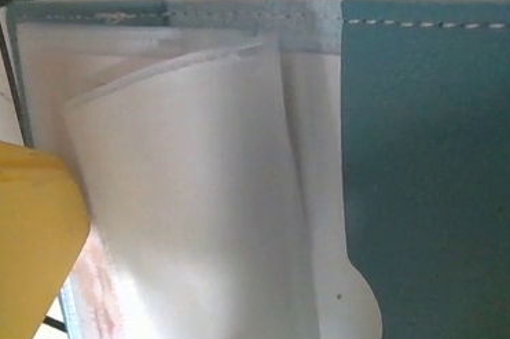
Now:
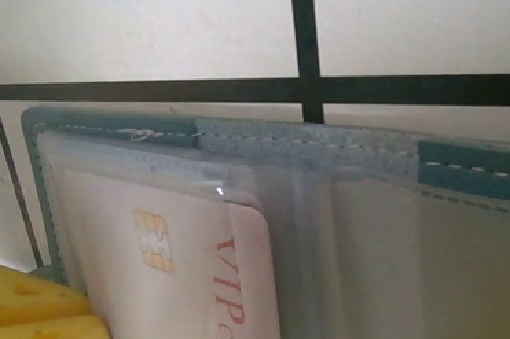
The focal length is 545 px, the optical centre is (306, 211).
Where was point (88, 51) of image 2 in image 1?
out of view
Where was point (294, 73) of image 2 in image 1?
out of view
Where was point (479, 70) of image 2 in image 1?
out of view
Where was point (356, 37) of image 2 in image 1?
out of view
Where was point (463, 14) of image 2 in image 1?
out of view
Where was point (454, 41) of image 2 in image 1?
out of view
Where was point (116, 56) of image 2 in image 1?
out of view
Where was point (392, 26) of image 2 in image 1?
out of view
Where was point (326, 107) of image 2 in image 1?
out of view
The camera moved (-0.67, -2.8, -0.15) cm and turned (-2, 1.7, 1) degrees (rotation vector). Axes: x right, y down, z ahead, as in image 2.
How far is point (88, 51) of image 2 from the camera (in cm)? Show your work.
In image 1: out of view, so can't triangulate
Estimated depth ≈ 10.9 cm
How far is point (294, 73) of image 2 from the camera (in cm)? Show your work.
In image 1: out of view, so can't triangulate
Estimated depth ≈ 8.3 cm
